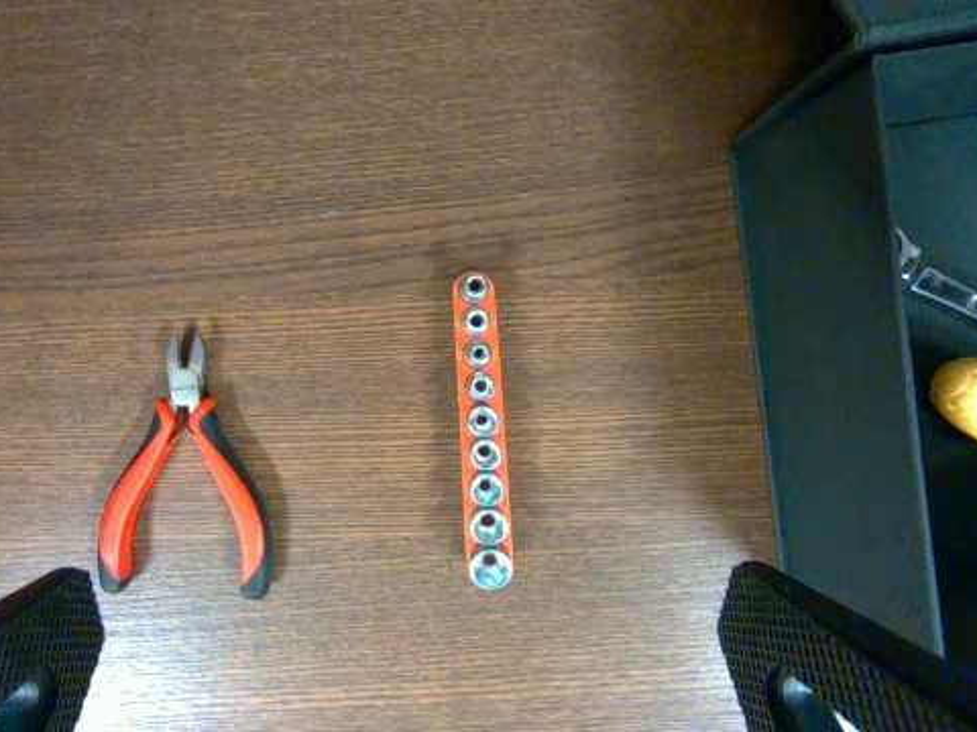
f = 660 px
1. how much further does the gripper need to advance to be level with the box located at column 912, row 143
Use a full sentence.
The box lies ahead of the gripper tips, along the gripper axis, by 19.5 cm.
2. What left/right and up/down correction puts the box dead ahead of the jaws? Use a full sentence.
The planar move that aligns the end effector with the box is 19.3 cm to the right and 3.9 cm up.
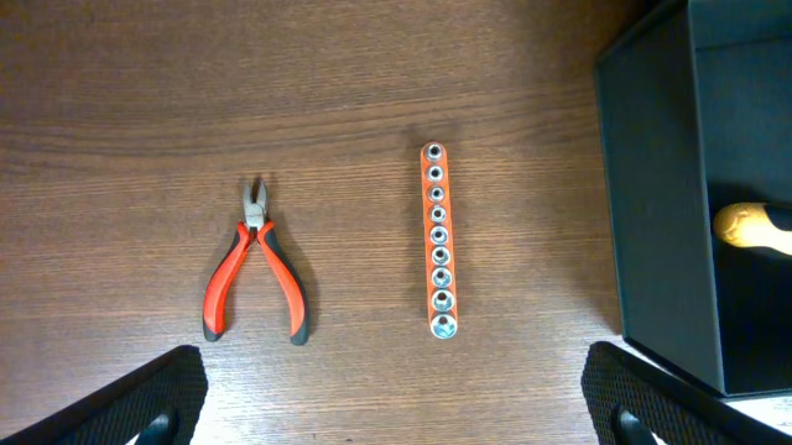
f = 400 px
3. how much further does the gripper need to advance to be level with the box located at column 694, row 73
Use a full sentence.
The box lies ahead of the gripper tips, along the gripper axis, by 11.4 cm.
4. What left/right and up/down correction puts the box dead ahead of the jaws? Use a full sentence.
The planar move that aligns the end effector with the box is 13.1 cm to the right and 5.5 cm up.
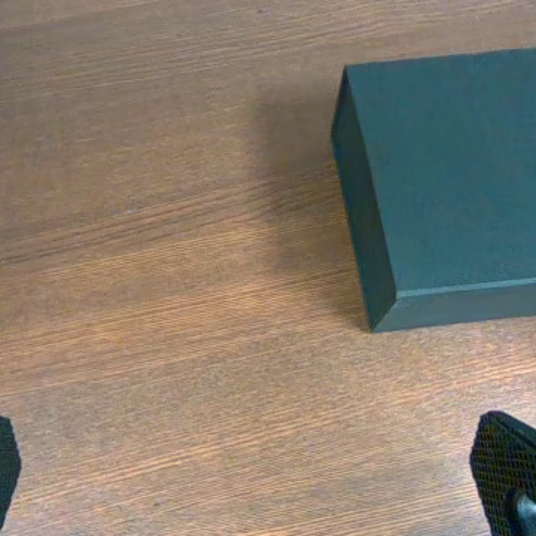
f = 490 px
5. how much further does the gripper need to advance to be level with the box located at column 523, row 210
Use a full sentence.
The box lies ahead of the gripper tips, along the gripper axis, by 21.9 cm.
